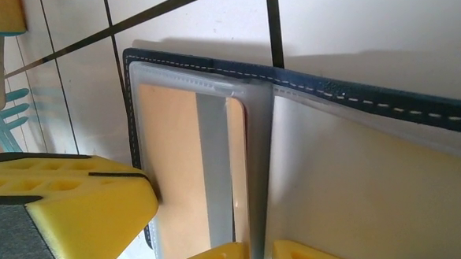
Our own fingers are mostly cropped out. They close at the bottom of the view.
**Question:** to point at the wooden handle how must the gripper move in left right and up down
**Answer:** left: 18.5 cm, then up: 5.7 cm

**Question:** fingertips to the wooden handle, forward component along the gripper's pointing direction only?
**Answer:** ~18.5 cm

